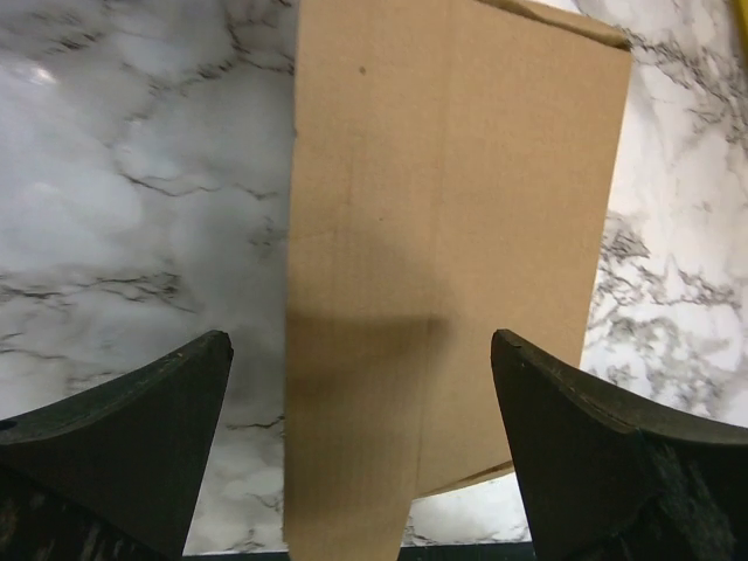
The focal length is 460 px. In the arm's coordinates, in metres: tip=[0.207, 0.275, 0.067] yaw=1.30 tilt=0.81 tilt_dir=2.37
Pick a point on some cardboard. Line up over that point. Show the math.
Cardboard: at (458, 122)
Where the gripper would land: (355, 341)
Error right in the picture ≈ 0.036 m
Error up in the picture ≈ 0.070 m
Picture right, in the arm's axes = (cos(yaw), sin(yaw)) = (cos(1.30), sin(1.30)) = (0.267, 0.964)
Picture up, in the arm's axes = (-sin(yaw), cos(yaw)) = (-0.964, 0.267)
Move = error right × picture right + error up × picture up = 0.036 × (0.267, 0.964) + 0.070 × (-0.964, 0.267) = (-0.058, 0.053) m
Goal = tip + move = (0.207, 0.275) + (-0.058, 0.053) = (0.149, 0.328) m
Length of the move = √((-0.058)² + 0.053²) = 0.079 m
Already lined up (within 0.02 m)? 0.079 ≥ 0.02, so no
